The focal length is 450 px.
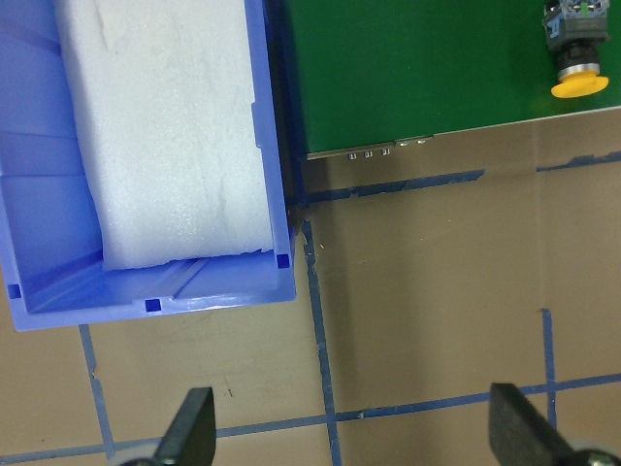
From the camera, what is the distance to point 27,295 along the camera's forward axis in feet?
1.05

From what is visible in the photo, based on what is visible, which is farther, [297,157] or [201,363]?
[201,363]

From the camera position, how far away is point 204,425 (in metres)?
0.13

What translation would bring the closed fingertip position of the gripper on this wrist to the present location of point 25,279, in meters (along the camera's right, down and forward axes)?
(-0.217, -0.026, 0.160)

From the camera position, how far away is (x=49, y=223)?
0.35 meters

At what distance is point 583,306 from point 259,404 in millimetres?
360

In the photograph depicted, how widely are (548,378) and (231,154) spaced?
40.8 cm

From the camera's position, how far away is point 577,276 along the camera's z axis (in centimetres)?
47.2

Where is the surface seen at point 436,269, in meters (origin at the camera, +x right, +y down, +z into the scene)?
(0.127, 0.036, 0.465)

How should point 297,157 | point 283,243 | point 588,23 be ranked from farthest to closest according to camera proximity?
1. point 297,157
2. point 588,23
3. point 283,243

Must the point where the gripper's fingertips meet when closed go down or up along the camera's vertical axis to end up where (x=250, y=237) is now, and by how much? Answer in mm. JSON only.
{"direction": "up", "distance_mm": 55}

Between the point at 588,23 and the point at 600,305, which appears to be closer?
the point at 588,23

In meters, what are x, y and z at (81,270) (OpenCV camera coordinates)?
(-0.201, 0.031, 0.389)

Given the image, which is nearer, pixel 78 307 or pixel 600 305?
pixel 78 307

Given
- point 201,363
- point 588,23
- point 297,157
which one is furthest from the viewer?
point 201,363

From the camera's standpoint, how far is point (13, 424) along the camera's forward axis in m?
0.47

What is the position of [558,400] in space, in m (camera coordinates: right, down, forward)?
(0.269, 0.181, 0.491)

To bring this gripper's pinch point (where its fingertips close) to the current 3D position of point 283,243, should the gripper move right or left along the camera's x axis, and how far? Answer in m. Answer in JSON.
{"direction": "left", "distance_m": 0.033}

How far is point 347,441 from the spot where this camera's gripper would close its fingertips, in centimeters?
37.0

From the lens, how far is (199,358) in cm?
47.0

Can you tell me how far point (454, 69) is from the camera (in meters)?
0.36

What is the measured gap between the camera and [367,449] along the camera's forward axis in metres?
0.49

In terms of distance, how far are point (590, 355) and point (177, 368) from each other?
0.44 m

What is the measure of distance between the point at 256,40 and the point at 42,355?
1.276 feet

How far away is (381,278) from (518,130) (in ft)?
0.66

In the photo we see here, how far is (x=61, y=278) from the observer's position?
1.187ft

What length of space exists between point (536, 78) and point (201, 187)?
29.9 cm
